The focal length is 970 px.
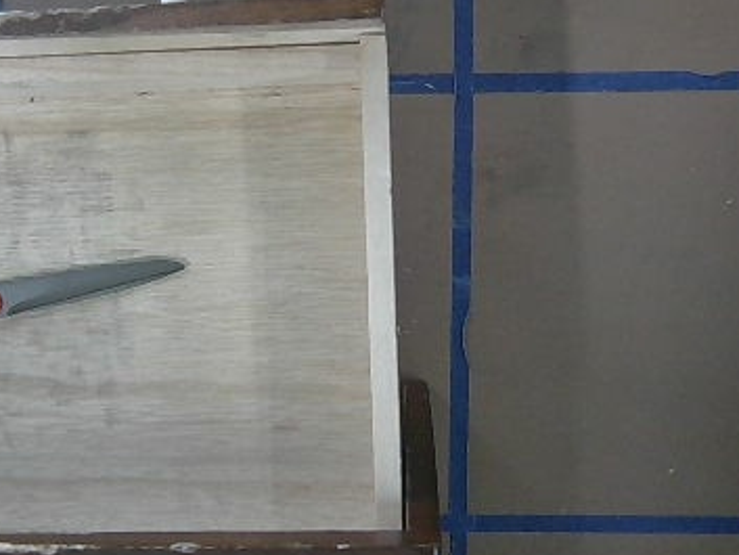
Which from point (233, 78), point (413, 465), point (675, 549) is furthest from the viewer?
point (675, 549)

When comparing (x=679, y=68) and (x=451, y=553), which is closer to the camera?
(x=679, y=68)

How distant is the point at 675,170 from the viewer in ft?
1.636

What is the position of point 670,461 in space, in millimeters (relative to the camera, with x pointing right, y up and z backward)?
(163, -100, -526)

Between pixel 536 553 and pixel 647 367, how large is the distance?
121 mm

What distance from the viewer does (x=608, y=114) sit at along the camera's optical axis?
0.495 meters

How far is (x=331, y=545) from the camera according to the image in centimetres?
32.4

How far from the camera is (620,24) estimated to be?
48.7 cm

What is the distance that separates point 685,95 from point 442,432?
0.219 metres

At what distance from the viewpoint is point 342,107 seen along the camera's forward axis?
0.379 meters

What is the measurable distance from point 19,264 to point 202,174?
8.4cm

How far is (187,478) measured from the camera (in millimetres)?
400

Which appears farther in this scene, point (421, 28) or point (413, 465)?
point (421, 28)

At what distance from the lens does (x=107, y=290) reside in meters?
0.394

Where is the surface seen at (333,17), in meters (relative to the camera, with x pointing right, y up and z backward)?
(-0.012, 0.087, -0.321)

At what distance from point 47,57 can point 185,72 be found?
1.96 inches

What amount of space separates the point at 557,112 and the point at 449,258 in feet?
0.311

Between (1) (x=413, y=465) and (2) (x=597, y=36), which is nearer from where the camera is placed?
(1) (x=413, y=465)

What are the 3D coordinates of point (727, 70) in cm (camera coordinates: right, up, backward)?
(18.3, 10.6, -48.9)

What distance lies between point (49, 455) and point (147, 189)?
0.118 metres

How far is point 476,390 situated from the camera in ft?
1.721

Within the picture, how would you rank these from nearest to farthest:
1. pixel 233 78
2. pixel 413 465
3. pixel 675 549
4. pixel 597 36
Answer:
pixel 233 78, pixel 413 465, pixel 597 36, pixel 675 549

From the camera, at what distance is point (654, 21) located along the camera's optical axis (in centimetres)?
48.6
